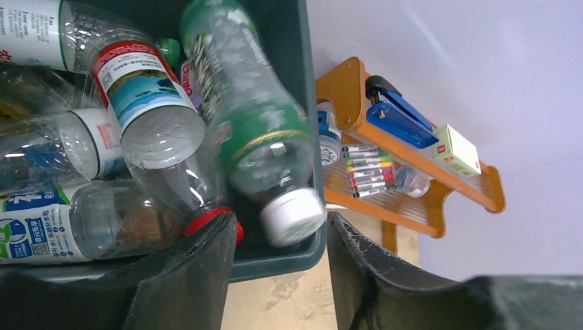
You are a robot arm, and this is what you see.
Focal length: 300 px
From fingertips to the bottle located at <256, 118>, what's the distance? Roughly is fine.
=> approximately 6 centimetres
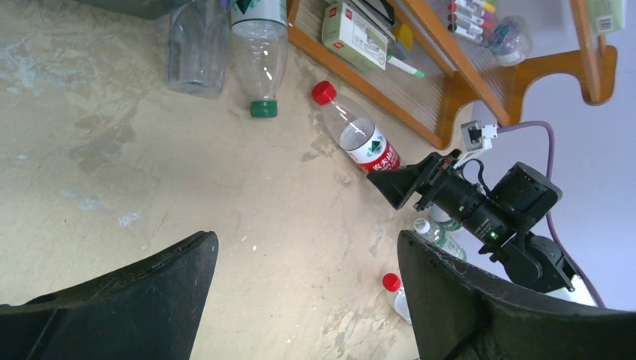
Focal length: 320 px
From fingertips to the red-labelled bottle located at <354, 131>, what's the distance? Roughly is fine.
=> approximately 36 centimetres
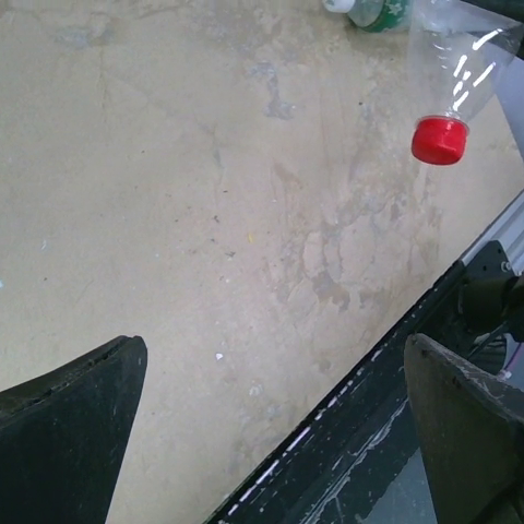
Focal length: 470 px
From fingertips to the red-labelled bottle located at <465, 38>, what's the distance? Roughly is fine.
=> approximately 23 centimetres
